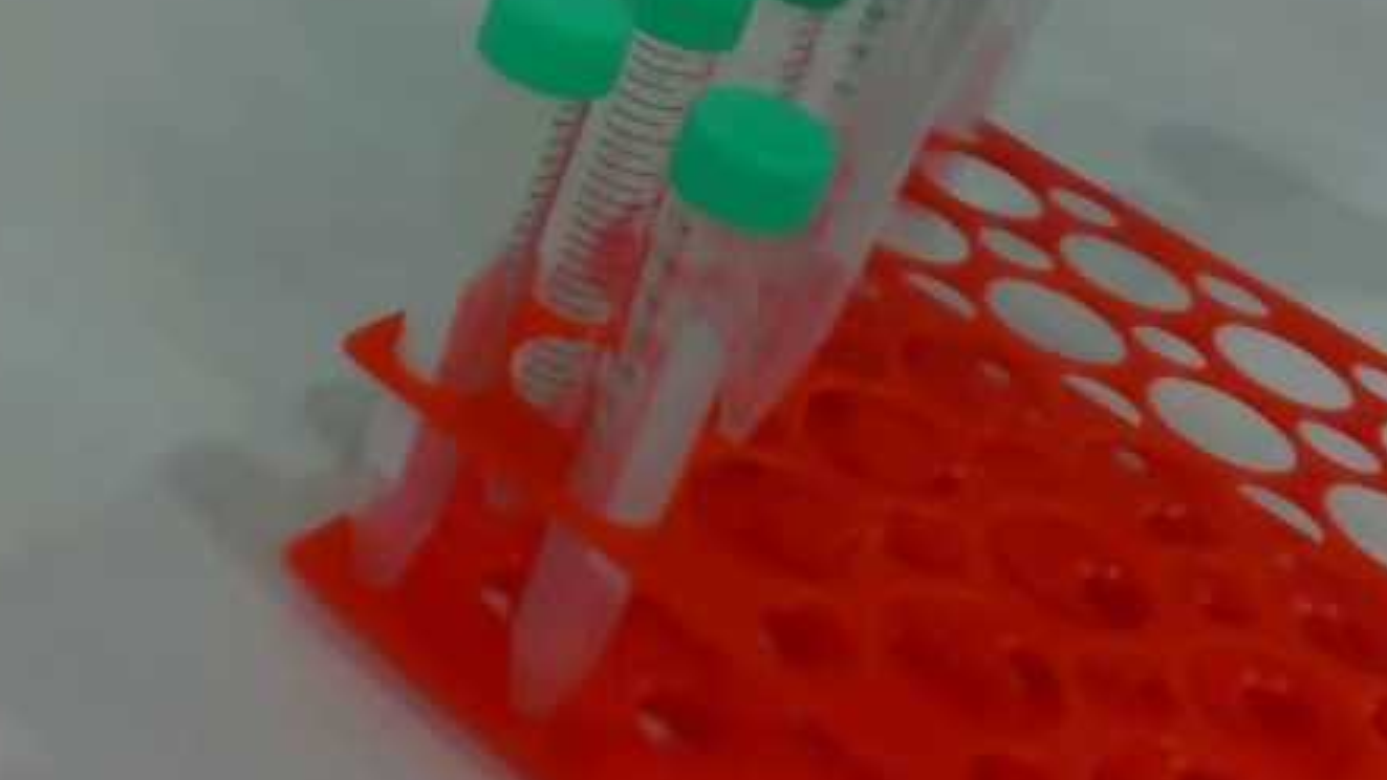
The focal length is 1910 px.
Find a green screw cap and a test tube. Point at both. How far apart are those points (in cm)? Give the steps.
Green screw cap: at (753, 155), depth ≈ 24.5 cm
Test tube: at (558, 29), depth ≈ 25.8 cm
Offset in the image plane ≈ 3.1 cm
Depth offset = 25.8 − 24.5 = 1.3 cm
Distance = √(offset in the image plane² + depth offset²) = √(3.1² + 1.3²) = 3.4 cm
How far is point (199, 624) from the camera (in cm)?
31.3
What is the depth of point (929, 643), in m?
0.292
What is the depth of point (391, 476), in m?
0.307
